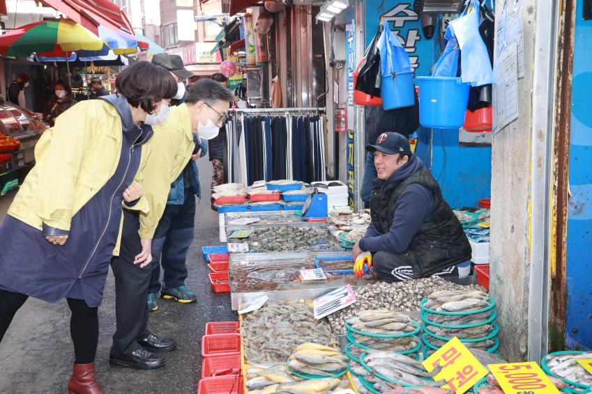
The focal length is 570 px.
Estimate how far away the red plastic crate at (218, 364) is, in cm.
388.9
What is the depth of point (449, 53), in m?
3.959
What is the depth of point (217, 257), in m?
6.609
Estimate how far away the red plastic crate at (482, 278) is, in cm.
449.4
